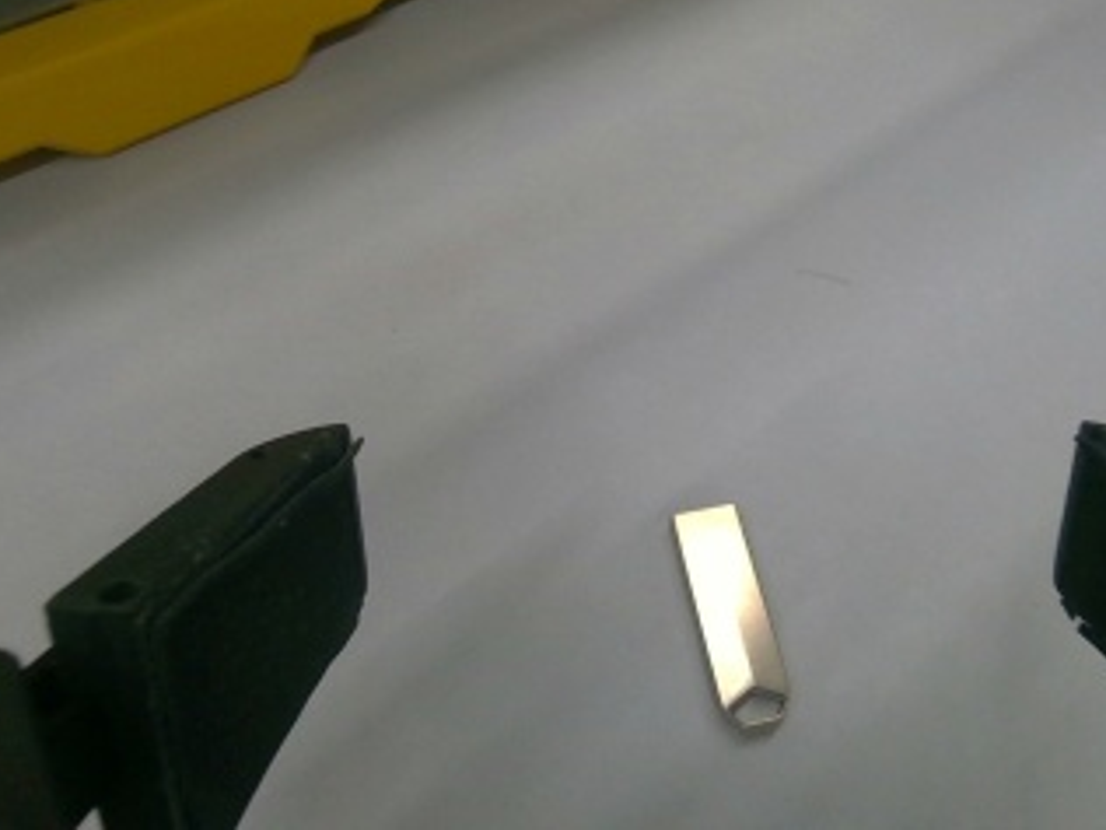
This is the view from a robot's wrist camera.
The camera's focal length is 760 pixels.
Say the depth of the small metal strip. Roughly is fine.
13 cm

How long is the small metal strip please? Roughly is fine.
4 cm

